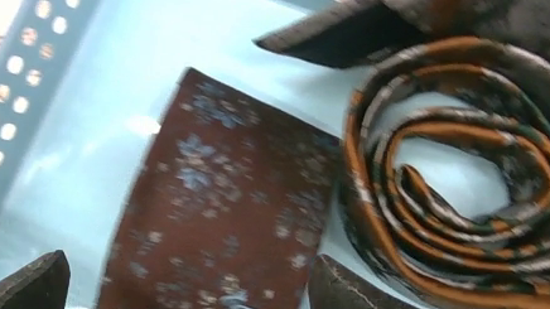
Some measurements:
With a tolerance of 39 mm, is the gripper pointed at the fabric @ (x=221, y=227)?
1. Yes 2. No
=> 1. Yes
